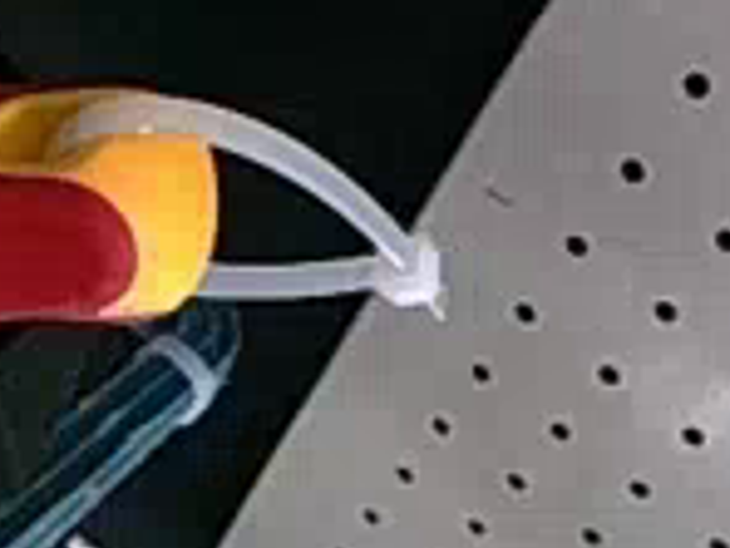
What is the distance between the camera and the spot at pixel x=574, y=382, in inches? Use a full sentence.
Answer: The spot at pixel x=574, y=382 sits 11.9in from the camera.
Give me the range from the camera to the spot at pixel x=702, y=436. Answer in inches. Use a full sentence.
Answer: From where the picture was taken, the spot at pixel x=702, y=436 is about 11.4in away.
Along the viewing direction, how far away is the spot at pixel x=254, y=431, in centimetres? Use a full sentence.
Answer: The distance from the camera to the spot at pixel x=254, y=431 is 40.1cm.
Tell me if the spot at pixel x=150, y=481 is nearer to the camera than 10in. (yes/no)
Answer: no
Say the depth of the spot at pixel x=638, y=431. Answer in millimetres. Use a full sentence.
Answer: From the viewpoint of this photo, the spot at pixel x=638, y=431 is 299mm away.
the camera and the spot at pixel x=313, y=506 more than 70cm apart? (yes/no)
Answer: no
